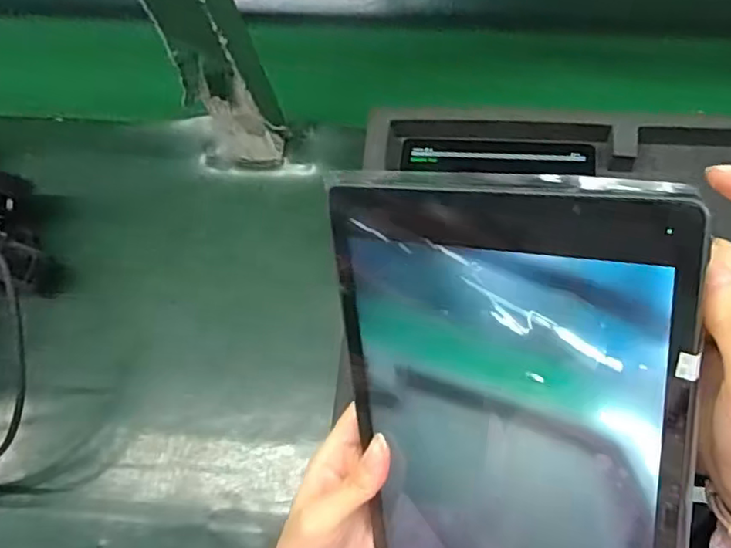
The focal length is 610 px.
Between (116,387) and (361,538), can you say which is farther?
(116,387)

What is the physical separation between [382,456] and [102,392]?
0.294m

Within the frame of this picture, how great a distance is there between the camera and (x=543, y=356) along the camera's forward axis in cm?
25.9

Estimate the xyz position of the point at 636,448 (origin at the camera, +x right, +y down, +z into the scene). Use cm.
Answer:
(11.2, 7.2, 23.6)

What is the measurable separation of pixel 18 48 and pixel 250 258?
560mm

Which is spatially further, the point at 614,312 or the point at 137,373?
the point at 137,373

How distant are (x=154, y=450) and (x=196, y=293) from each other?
0.127m

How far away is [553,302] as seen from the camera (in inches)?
9.82

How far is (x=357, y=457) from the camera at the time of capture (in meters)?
0.339

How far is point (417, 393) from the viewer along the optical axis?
1.000ft

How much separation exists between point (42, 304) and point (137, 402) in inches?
4.64

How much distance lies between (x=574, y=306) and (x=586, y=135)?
0.307 meters

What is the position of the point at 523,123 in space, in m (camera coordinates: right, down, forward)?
(0.138, -0.129, 0.523)

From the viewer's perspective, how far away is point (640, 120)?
0.489 meters

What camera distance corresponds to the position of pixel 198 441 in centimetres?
49.0

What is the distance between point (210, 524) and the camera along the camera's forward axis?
1.513 ft

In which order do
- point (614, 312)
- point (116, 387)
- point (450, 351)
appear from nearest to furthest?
point (614, 312)
point (450, 351)
point (116, 387)

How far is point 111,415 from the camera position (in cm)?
51.1

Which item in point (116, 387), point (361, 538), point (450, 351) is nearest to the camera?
point (450, 351)

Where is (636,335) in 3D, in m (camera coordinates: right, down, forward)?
(0.106, 0.024, 0.226)

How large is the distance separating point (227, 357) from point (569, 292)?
0.337 meters

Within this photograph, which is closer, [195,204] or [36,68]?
[195,204]

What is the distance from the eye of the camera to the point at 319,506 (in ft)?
1.063
